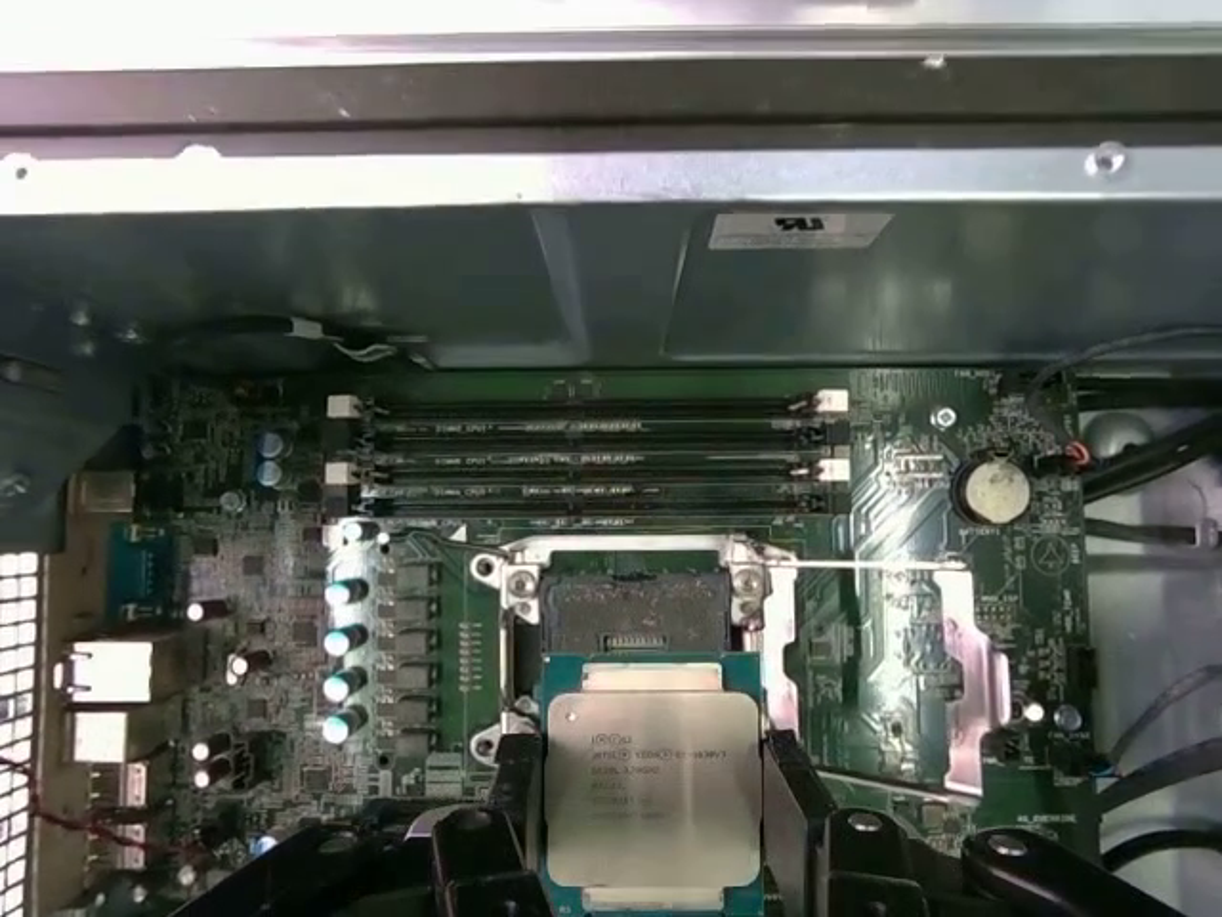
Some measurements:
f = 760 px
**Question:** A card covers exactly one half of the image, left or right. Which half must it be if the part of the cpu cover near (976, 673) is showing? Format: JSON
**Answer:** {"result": "left"}

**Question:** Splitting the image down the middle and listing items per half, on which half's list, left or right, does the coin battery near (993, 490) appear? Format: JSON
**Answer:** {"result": "right"}

